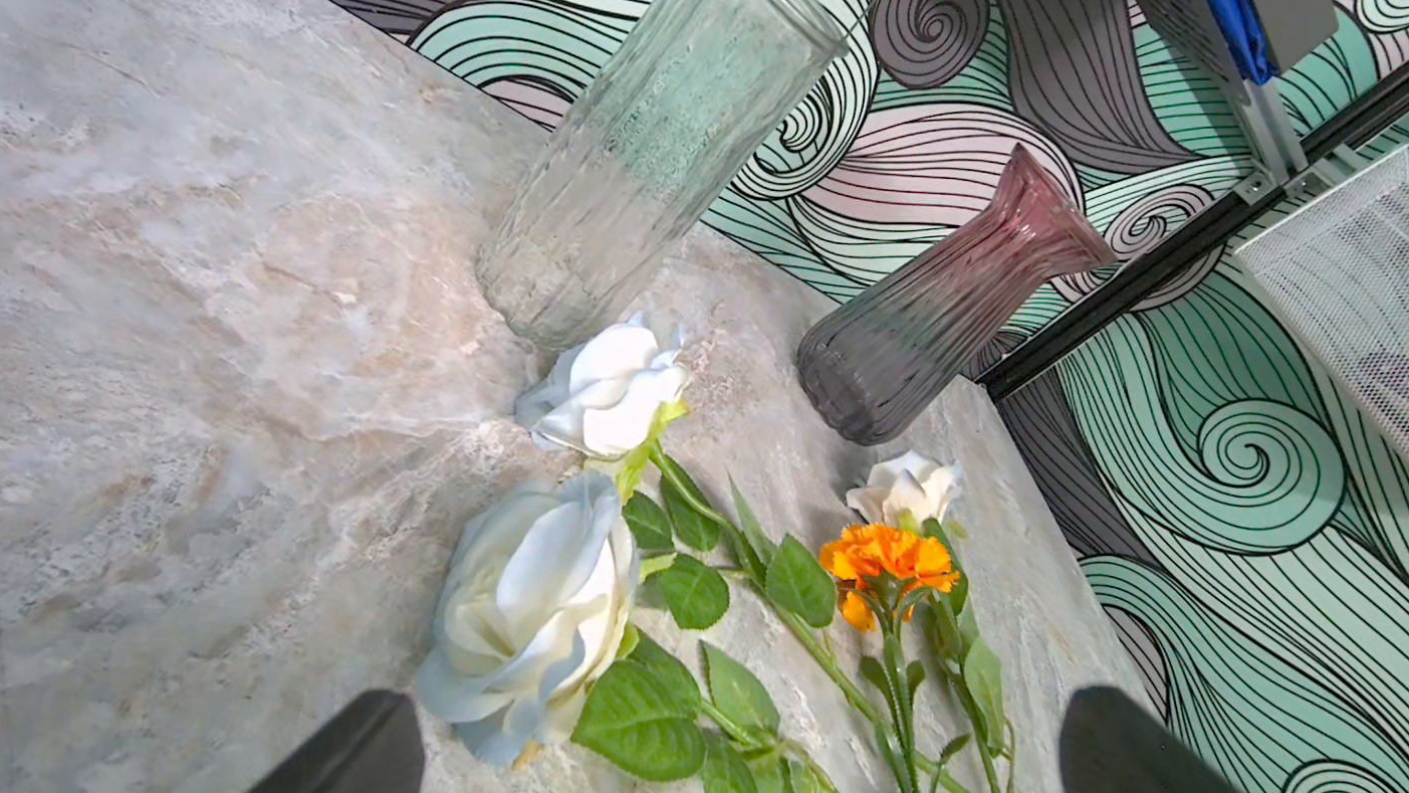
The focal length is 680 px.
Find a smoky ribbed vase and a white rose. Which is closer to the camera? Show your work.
Smoky ribbed vase: at (734, 39), depth ≈ 26.9 cm
White rose: at (533, 609), depth ≈ 20.5 cm
Depths: 20.5 < 26.9
Closer to the camera: white rose
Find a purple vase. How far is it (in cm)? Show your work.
Location: (882, 354)
Edges: (820, 412), (1069, 200)
Apparent span = √((1069 − 820)² + (412 − 200)²) = 327 px
Real span ≈ 21.7 cm
Depth = focal length × real span ÷ apparent span = 680 × 21.7 ÷ 327 = 45.1 cm
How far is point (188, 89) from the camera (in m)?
0.294
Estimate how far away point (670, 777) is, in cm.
20.9
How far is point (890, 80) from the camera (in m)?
0.572
